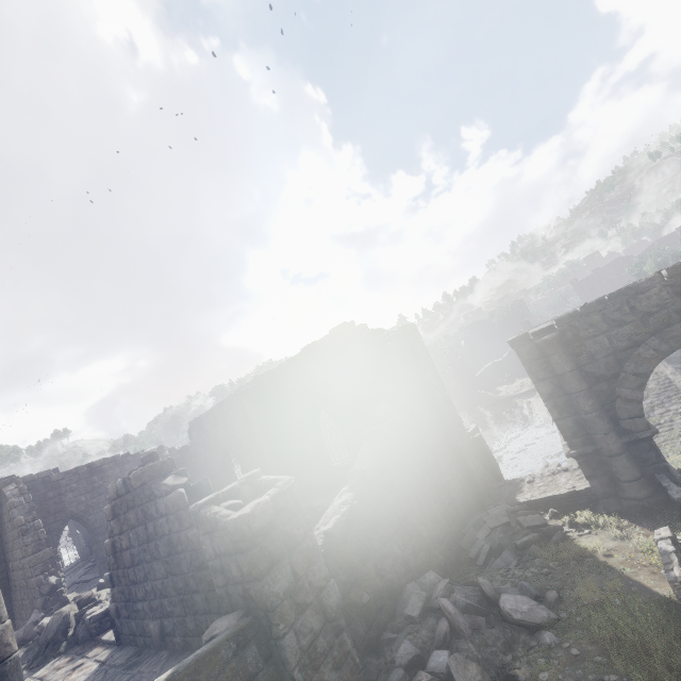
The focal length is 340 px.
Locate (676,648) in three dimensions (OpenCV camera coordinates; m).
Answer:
(4.39, 4.03, 4.46)

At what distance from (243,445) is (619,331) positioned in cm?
1886

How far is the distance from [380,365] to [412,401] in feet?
5.76

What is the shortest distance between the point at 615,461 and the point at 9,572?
991 inches

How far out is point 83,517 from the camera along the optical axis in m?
19.4

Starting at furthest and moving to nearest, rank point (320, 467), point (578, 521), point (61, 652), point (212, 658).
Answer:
point (320, 467) > point (61, 652) > point (578, 521) > point (212, 658)

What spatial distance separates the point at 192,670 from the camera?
441cm

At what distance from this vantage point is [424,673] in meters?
5.29

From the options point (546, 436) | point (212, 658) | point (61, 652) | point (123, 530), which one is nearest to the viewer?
point (212, 658)

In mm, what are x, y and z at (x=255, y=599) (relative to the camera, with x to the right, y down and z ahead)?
(-1325, 4057, 5332)

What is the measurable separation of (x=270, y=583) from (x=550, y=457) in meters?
24.8

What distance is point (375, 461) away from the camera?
946cm

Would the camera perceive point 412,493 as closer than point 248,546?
No

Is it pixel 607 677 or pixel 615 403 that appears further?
pixel 615 403

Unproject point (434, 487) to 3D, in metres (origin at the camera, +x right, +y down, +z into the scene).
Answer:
(3.04, 4.76, 11.01)

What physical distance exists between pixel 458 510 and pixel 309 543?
23.5 feet

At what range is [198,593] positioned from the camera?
22.6ft

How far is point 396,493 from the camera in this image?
9383 mm

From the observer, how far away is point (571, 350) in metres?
10.1

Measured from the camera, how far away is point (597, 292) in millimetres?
76750

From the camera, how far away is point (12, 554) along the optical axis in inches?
599

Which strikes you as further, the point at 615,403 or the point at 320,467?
the point at 320,467

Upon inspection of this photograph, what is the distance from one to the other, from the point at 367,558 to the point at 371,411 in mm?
8171
